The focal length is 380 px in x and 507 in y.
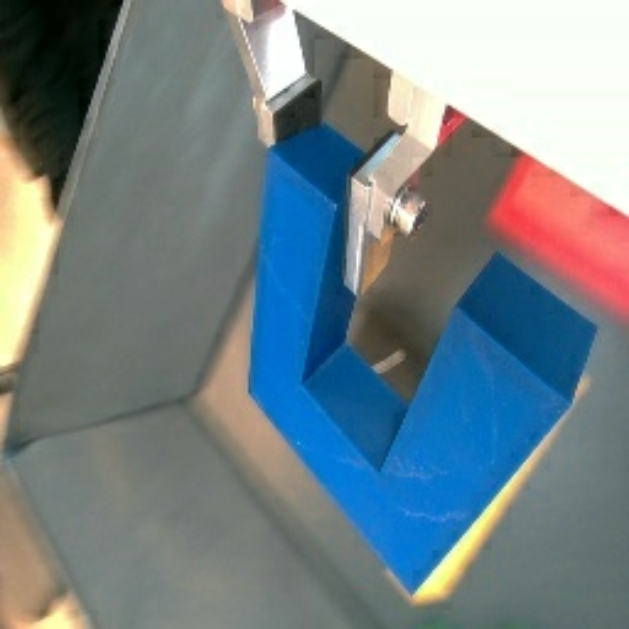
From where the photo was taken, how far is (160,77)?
40.2 centimetres

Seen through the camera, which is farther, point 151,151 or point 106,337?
point 106,337

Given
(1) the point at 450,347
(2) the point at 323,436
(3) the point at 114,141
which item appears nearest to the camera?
(1) the point at 450,347

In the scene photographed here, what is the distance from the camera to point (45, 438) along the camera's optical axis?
0.491 meters

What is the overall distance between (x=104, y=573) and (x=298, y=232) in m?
0.442

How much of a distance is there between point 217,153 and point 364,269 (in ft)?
1.161

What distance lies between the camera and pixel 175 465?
0.489 m

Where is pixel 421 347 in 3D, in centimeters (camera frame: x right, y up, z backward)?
(11.7, -2.6, -39.3)

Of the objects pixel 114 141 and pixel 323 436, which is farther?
pixel 114 141

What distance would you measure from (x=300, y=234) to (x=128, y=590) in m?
0.430

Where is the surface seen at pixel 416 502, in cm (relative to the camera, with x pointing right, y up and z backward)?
(4.0, -5.2, -14.0)

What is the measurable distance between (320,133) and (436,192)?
295 millimetres

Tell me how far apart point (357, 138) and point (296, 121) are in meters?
0.324

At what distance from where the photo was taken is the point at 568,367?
0.334 ft

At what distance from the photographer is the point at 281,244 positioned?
0.141 m

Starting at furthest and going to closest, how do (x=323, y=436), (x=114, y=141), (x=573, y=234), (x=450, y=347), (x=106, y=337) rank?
(x=106, y=337) → (x=114, y=141) → (x=573, y=234) → (x=323, y=436) → (x=450, y=347)

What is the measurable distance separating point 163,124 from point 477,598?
49.7 centimetres

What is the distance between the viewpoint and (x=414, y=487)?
0.455 feet

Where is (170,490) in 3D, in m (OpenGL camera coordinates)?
(-0.170, -0.164, -0.474)

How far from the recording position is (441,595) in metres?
0.398

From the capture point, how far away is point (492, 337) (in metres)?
0.102

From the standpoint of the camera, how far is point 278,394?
0.176 m

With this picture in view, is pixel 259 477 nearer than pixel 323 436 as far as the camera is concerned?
No
